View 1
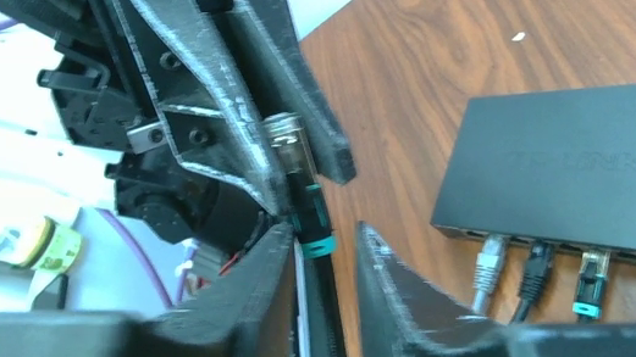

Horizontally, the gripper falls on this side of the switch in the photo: left
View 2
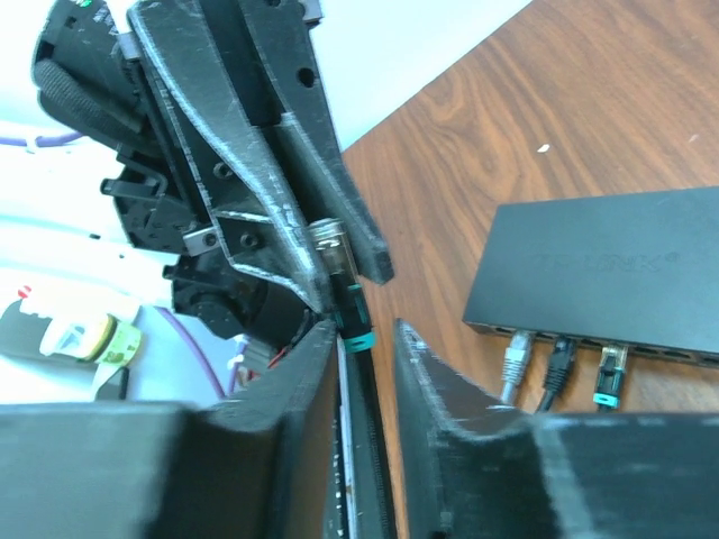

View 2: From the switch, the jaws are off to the left as seen in the photo.
